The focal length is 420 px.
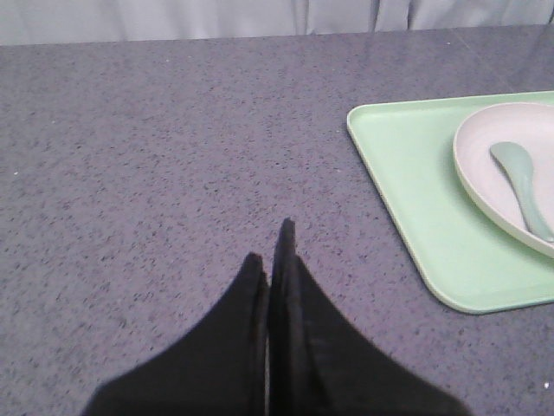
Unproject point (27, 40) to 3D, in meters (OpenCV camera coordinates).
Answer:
(-0.337, -0.199, 0.575)

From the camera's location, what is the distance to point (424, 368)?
0.976 ft

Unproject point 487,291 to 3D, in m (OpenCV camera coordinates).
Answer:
(0.167, 0.082, 0.340)

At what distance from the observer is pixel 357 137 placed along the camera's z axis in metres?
0.453

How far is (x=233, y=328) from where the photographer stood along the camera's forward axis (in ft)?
0.262

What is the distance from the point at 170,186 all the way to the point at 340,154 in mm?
179

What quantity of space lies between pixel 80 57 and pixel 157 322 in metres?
0.407

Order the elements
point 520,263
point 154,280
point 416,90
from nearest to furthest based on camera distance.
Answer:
1. point 154,280
2. point 520,263
3. point 416,90

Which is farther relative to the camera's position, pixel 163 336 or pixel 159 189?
pixel 159 189

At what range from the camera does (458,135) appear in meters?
0.429

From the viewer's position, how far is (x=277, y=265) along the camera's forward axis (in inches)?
4.86

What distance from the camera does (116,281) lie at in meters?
0.334

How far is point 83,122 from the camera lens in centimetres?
46.8

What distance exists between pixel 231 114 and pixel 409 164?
20.6 cm

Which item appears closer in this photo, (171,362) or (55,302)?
(171,362)

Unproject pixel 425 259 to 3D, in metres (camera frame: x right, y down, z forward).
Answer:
(0.124, 0.059, 0.358)

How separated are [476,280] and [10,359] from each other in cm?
34.9

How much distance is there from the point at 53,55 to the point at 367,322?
0.517m

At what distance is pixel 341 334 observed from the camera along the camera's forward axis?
7.9 cm

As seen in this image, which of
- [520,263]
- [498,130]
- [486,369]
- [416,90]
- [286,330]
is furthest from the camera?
[416,90]

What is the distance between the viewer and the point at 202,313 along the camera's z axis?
0.317 m

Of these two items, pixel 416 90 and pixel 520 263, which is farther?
pixel 416 90

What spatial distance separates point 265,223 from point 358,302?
0.107 metres
